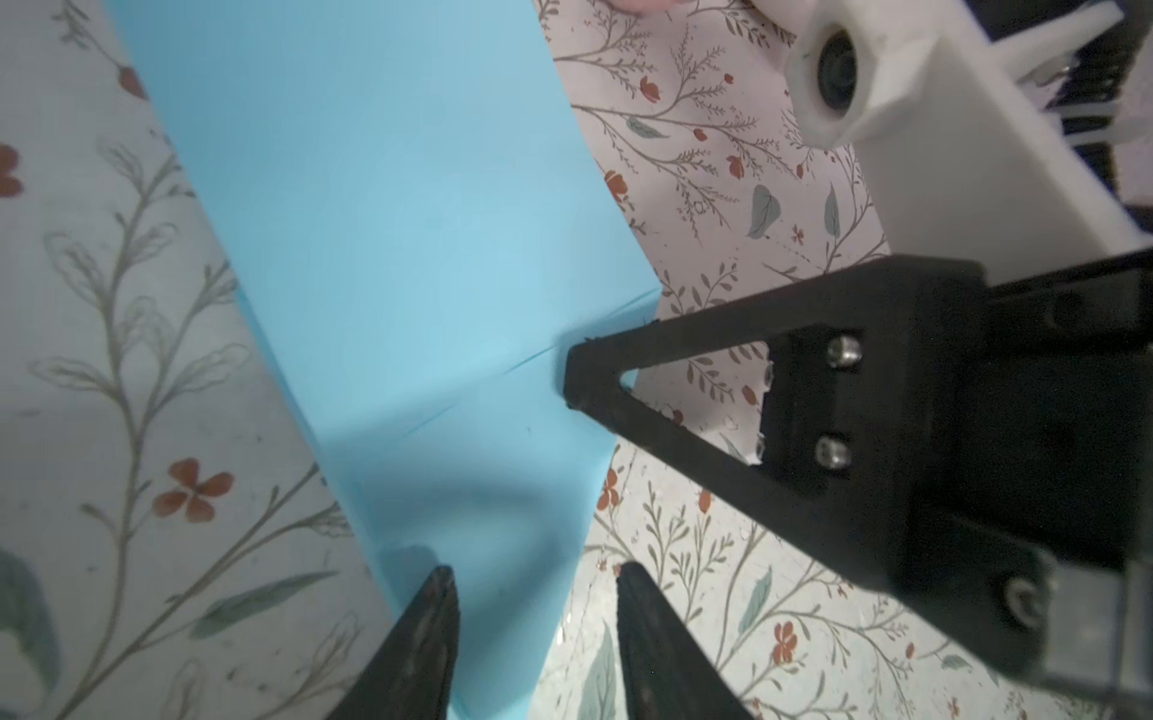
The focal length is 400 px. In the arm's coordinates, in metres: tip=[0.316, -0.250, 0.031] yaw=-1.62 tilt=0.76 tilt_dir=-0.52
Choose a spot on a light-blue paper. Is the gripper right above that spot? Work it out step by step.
Light-blue paper: pixel (426, 238)
Where the gripper would land: (510, 566)
Gap right in the image: about -0.028 m
Gap up in the image: about 0.082 m
Image right, in the arm's axes = (cos(yaw), sin(yaw)) = (cos(-1.62), sin(-1.62)) = (-0.049, -0.999)
Image up, in the arm's axes = (-sin(yaw), cos(yaw)) = (0.999, -0.049)
Move = gap right * image right + gap up * image up = -0.028 * (-0.049, -0.999) + 0.082 * (0.999, -0.049) = (0.083, 0.024) m
New position = tip + move = (0.316, -0.250) + (0.083, 0.024) = (0.399, -0.226) m
Distance to move = sqrt(0.083^2 + 0.024^2) = 0.086 m
Lined up (within 0.02 m)? 0.086 >= 0.02, so no
